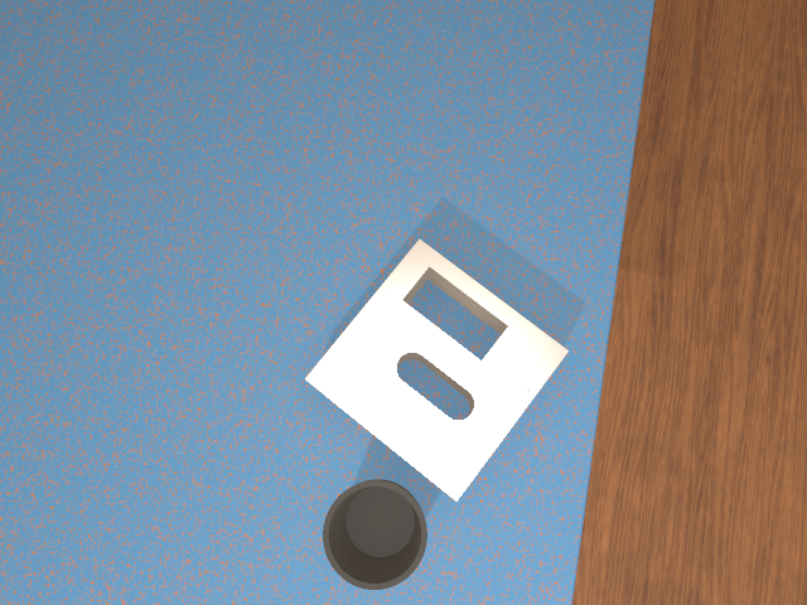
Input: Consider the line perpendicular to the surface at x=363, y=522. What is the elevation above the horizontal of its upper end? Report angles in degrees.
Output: 90°
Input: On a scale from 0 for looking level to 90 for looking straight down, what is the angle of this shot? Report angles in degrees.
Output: 78°
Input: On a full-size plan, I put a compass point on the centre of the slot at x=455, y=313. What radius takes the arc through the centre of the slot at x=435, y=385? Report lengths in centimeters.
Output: 7.5 cm
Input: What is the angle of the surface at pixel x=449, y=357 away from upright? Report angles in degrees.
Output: 90°
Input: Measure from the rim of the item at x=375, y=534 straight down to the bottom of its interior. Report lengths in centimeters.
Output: 12.4 cm
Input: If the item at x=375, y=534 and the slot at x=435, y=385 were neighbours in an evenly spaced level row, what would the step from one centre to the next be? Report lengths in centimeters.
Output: 14.1 cm
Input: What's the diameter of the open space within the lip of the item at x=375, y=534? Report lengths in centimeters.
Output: 7.6 cm
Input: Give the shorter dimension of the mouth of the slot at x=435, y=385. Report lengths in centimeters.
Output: 3.1 cm
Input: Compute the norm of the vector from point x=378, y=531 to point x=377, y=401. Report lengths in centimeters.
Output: 13.2 cm
